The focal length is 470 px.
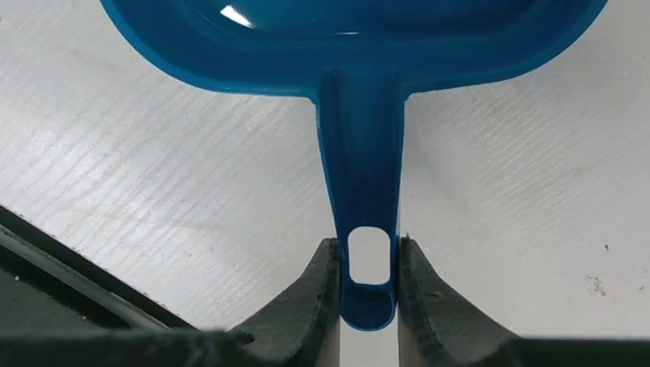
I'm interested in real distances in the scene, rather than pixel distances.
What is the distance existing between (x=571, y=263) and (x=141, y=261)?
0.201m

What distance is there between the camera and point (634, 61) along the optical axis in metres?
0.160

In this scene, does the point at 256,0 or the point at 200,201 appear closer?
the point at 256,0

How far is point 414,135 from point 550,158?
0.058 metres

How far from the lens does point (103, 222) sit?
21.3 centimetres

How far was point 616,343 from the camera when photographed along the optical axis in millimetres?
32

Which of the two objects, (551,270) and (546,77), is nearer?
(546,77)

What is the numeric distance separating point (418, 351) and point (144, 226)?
174 millimetres

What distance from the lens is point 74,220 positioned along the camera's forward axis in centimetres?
21.4

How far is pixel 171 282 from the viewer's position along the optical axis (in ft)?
0.753

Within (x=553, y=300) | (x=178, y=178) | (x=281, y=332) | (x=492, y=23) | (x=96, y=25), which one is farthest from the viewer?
(x=553, y=300)

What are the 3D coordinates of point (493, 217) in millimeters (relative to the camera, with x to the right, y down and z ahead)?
(74, 15, 199)

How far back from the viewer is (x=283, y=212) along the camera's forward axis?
0.205 m

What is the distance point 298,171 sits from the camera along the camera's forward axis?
194 mm

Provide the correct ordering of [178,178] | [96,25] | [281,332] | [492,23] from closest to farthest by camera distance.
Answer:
[281,332] → [492,23] → [96,25] → [178,178]

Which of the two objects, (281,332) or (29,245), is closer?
(281,332)

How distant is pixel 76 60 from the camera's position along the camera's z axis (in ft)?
0.577

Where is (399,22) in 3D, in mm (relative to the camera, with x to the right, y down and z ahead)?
(24, -52, 150)

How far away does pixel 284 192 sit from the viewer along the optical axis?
0.199m

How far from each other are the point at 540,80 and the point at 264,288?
0.154 metres

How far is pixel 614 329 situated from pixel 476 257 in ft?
0.316

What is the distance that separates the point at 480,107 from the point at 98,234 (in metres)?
0.173

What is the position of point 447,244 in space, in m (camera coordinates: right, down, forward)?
(0.056, 0.028, 0.209)
